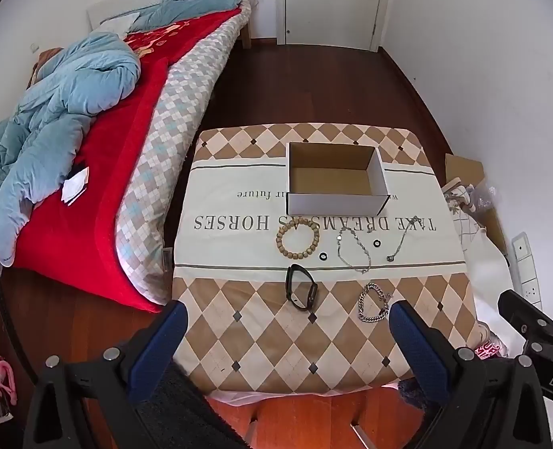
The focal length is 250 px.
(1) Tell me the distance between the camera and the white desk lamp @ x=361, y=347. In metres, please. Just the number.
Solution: no white desk lamp in this image
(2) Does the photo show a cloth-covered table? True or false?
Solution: true
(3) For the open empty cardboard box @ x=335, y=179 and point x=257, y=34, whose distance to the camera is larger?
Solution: point x=257, y=34
